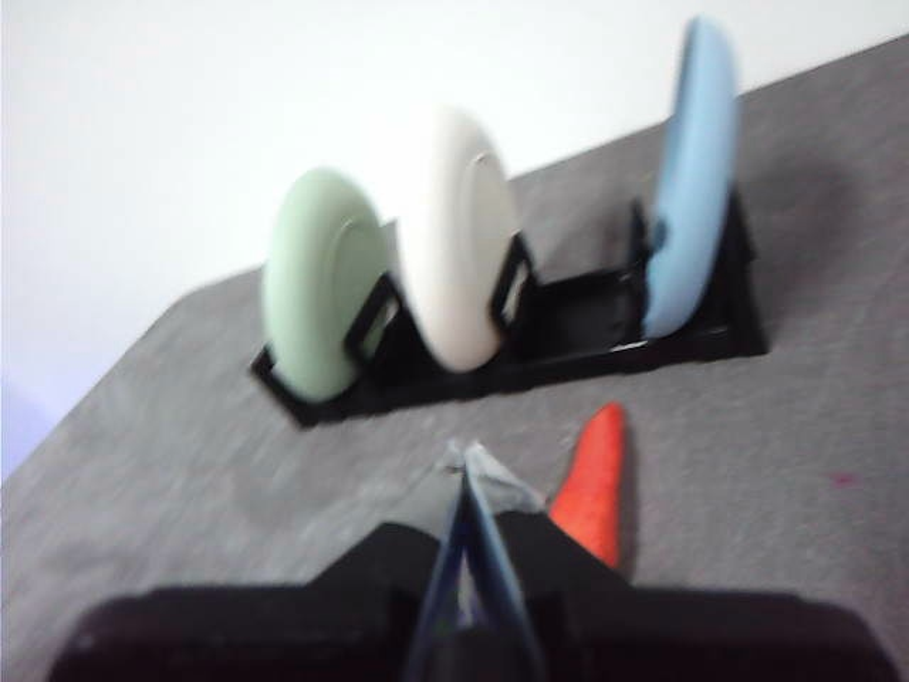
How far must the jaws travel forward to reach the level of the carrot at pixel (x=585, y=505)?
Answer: 17.1 centimeters ahead.
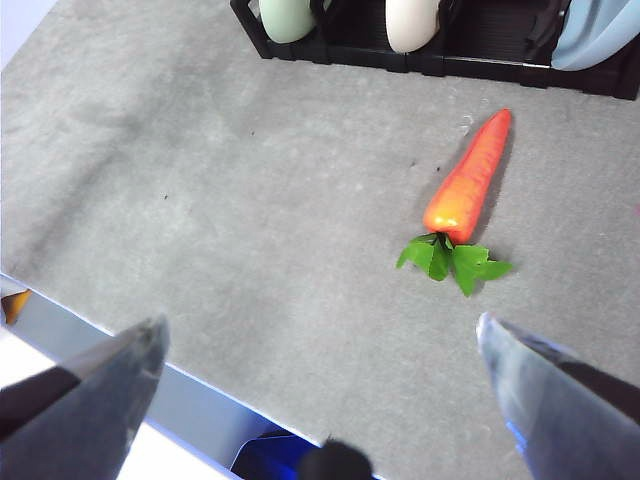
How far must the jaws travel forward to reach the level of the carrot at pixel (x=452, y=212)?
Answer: 21.9 centimeters ahead.
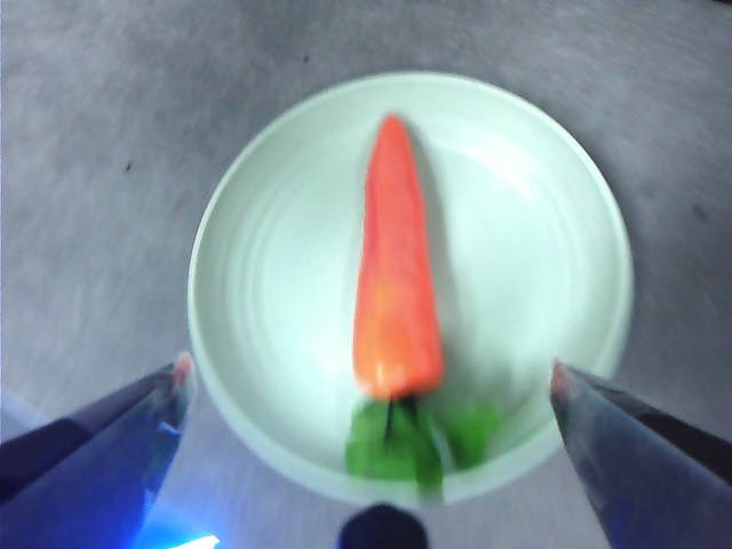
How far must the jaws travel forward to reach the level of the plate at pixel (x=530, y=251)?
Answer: 11.3 centimeters ahead.
